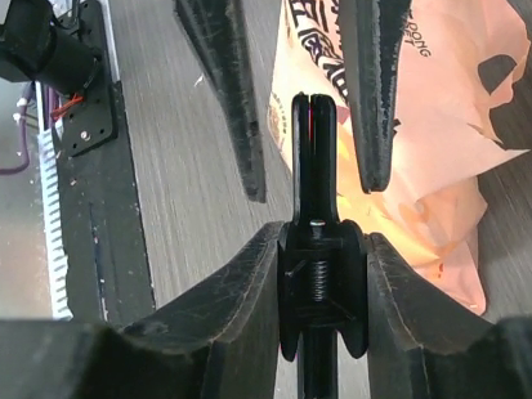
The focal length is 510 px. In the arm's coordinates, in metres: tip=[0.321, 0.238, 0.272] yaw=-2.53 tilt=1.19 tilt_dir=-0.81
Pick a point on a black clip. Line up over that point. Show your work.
Black clip: pixel (321, 276)
Where the gripper would land: (323, 239)
Offset right in the image ≈ 0.004 m
Offset up in the image ≈ -0.012 m
Image right, in the arm's axes = (cos(yaw), sin(yaw)) = (cos(-2.53), sin(-2.53)) = (-0.819, -0.574)
Image up, in the arm's axes = (-sin(yaw), cos(yaw)) = (0.574, -0.819)
Move = offset right · image right + offset up · image up = 0.004 · (-0.819, -0.574) + (-0.012) · (0.574, -0.819) = (-0.010, 0.008) m
New position = tip + move = (0.321, 0.238) + (-0.010, 0.008) = (0.311, 0.246) m
Distance to move = √((-0.010)² + 0.008²) = 0.013 m
Lined up already (within 0.02 m)? 0.013 < 0.02, so yes
